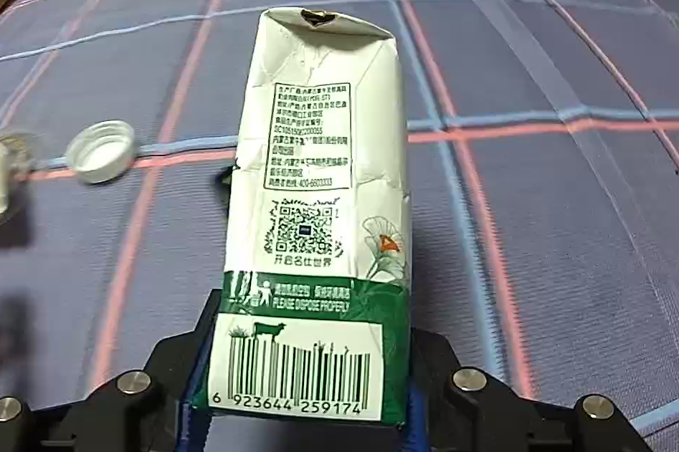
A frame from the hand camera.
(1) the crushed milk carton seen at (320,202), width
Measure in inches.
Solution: 1.5
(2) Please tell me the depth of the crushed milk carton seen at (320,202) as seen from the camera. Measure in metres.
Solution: 0.092
